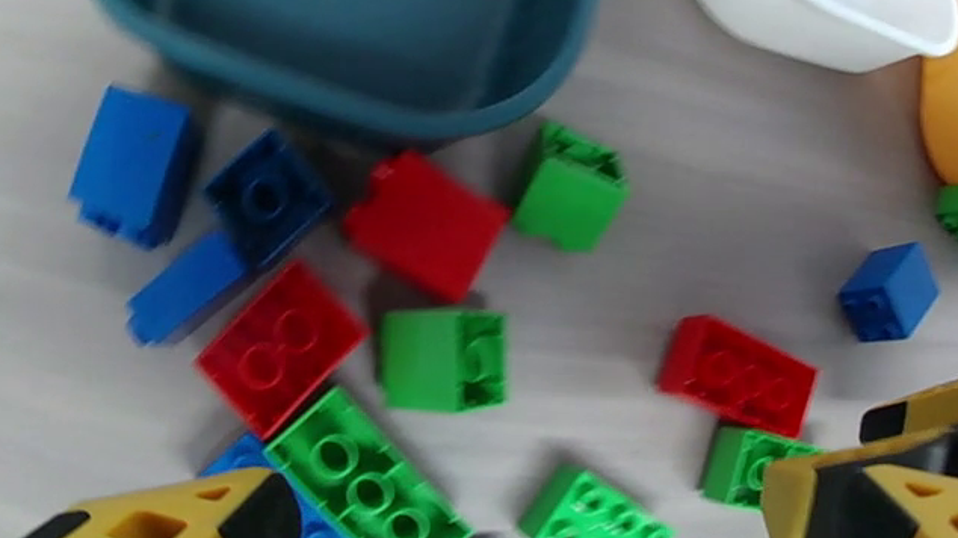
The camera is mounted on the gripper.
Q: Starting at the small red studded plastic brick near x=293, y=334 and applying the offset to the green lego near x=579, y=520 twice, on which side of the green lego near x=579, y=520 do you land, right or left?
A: right
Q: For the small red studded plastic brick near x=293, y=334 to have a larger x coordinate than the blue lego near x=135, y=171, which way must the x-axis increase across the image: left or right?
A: right
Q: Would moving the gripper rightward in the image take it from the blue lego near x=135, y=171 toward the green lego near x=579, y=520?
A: yes
